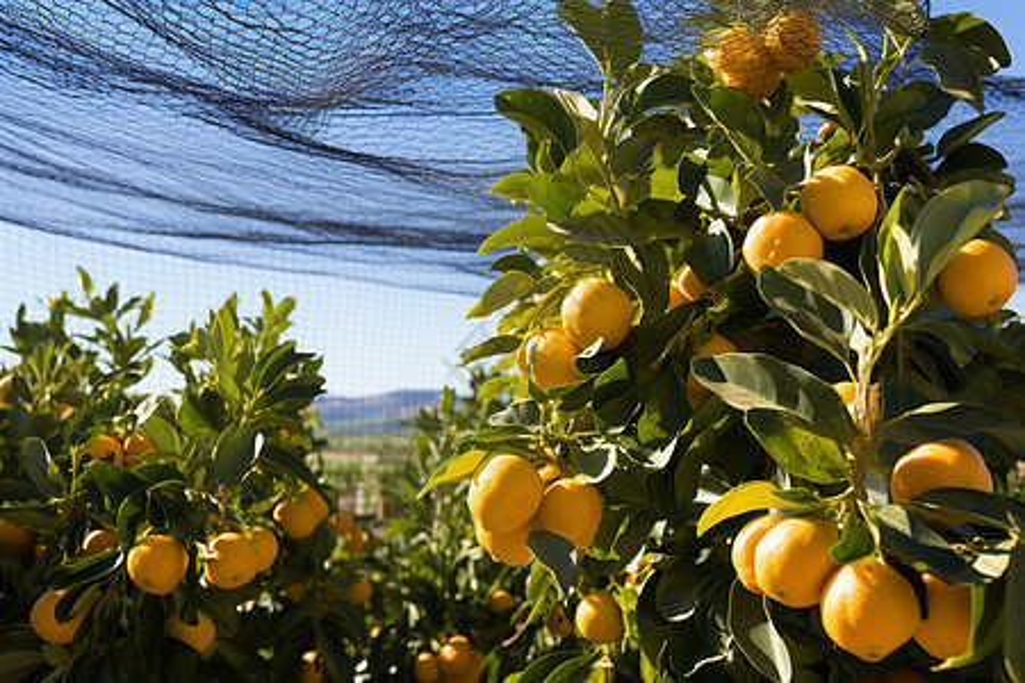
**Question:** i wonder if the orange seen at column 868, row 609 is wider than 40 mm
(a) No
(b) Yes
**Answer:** (b)

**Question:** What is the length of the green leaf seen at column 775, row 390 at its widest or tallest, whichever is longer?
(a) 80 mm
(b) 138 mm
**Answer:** (b)

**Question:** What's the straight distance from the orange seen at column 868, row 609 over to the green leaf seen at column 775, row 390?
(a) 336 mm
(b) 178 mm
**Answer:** (b)

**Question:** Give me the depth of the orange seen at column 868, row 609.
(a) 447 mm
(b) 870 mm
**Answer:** (b)

